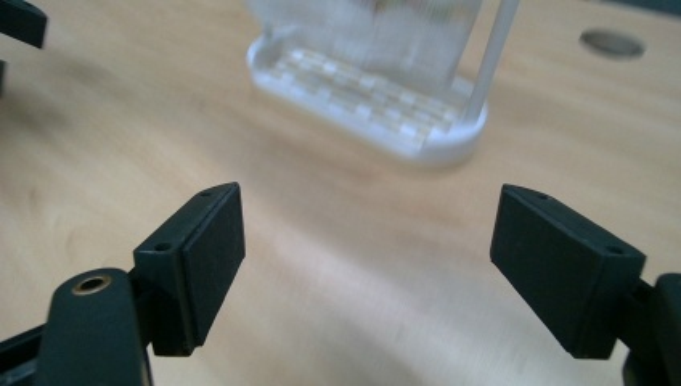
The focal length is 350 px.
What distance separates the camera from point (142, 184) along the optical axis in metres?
0.20

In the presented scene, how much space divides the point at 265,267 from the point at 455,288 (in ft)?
0.29

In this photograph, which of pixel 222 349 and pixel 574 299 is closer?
pixel 574 299

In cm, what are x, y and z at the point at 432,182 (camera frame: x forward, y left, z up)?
(19.8, -5.3, 0.6)

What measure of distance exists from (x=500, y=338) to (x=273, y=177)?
0.14 metres

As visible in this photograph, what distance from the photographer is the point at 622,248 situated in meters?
0.07

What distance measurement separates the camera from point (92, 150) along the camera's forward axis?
0.709 feet

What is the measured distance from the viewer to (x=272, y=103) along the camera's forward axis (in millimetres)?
244

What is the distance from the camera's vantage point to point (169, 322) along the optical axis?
67 mm

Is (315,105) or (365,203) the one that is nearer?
(365,203)

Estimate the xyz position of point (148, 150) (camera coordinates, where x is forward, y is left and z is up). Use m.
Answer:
(0.216, 0.119, 0.026)

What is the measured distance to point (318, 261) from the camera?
16.6 cm

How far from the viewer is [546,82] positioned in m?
0.26

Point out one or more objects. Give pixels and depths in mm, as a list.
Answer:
- grey disc [612,44]: 299 mm

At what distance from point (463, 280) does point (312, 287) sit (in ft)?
0.23

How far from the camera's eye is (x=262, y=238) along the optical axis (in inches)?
6.87

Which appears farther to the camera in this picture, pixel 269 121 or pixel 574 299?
pixel 269 121

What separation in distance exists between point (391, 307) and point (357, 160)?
0.09 meters
